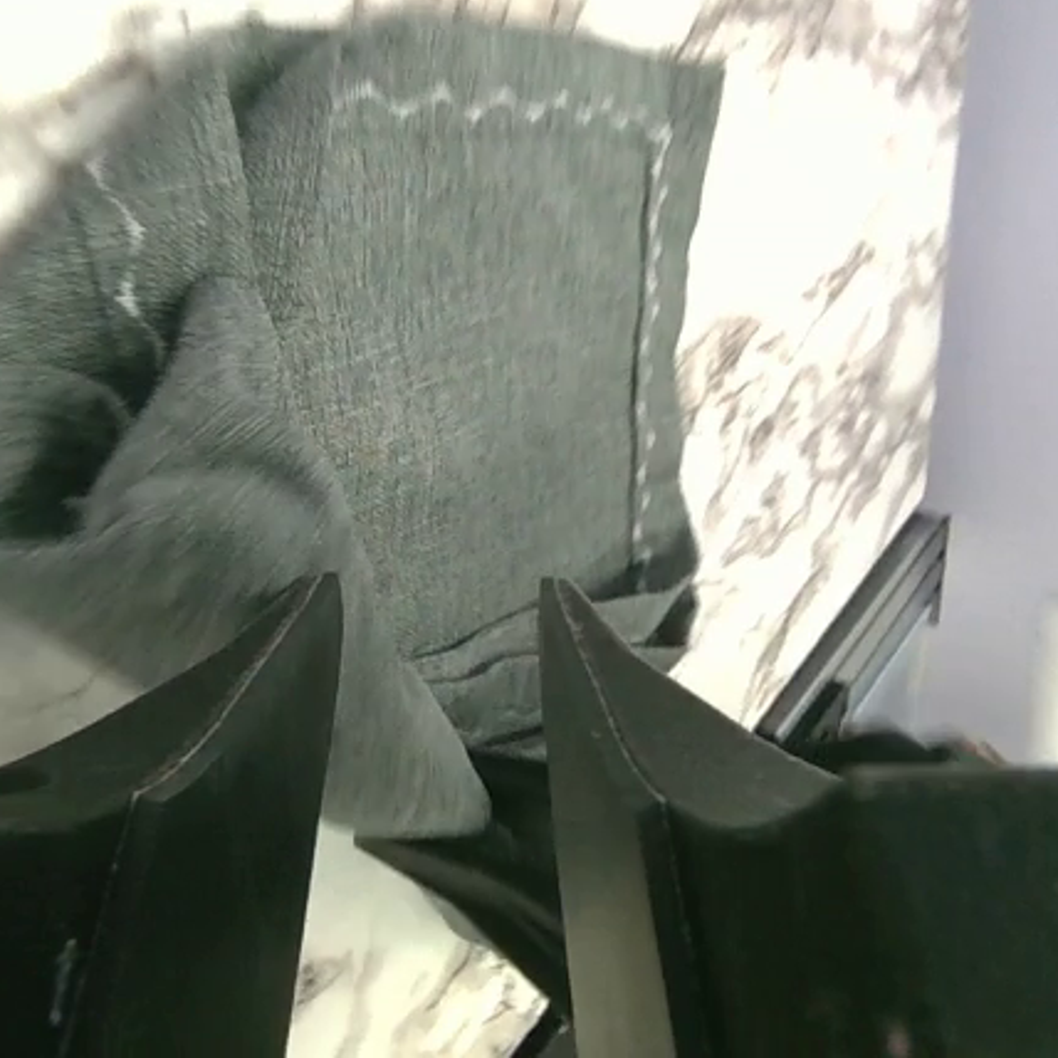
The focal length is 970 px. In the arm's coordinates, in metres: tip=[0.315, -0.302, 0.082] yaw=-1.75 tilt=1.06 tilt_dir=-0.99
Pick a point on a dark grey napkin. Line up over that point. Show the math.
Dark grey napkin: pixel (342, 322)
Spot straight below the gripper: (282, 555)
Offset right in the picture ≈ 0.040 m
Offset up in the picture ≈ 0.037 m
Picture right, in the arm's axes = (cos(yaw), sin(yaw)) = (cos(-1.75), sin(-1.75)) = (-0.178, -0.984)
Picture up, in the arm's axes = (-sin(yaw), cos(yaw)) = (0.984, -0.178)
Move = offset right × picture right + offset up × picture up = 0.040 × (-0.178, -0.984) + 0.037 × (0.984, -0.178) = (0.029, -0.046) m
New position = tip + move = (0.315, -0.302) + (0.029, -0.046) = (0.344, -0.348) m
Distance to move = √(0.029² + (-0.046)²) = 0.054 m
Lined up to begin with (within 0.02 m)? 0.054 ≥ 0.02, so no
